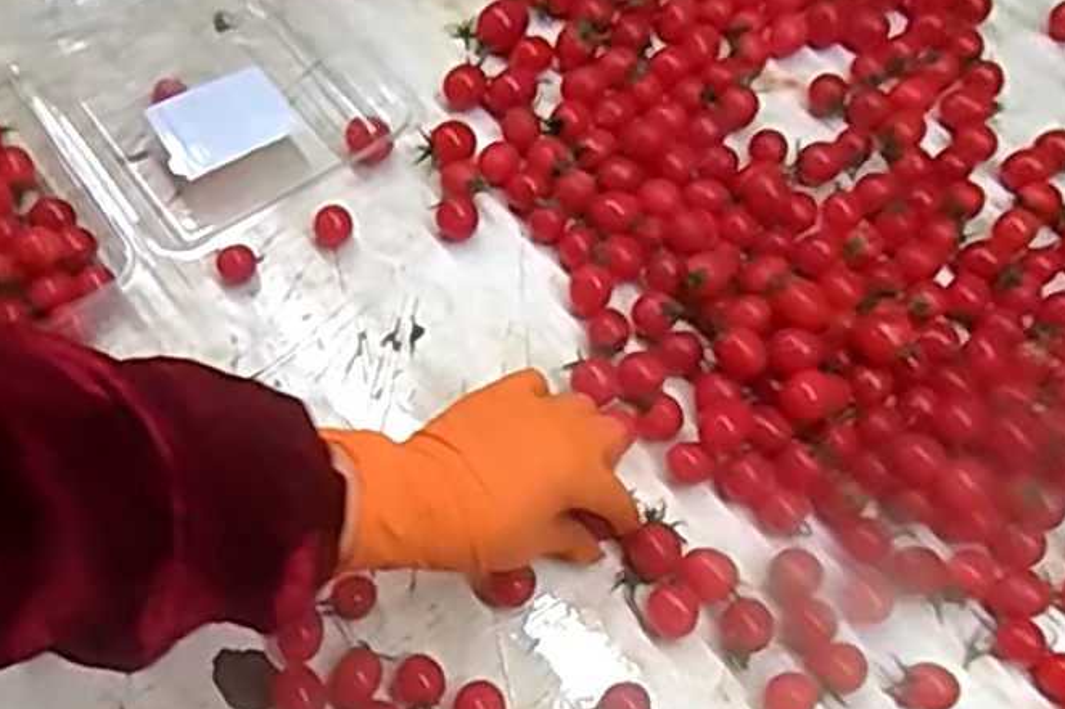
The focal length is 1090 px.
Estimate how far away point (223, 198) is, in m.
0.618
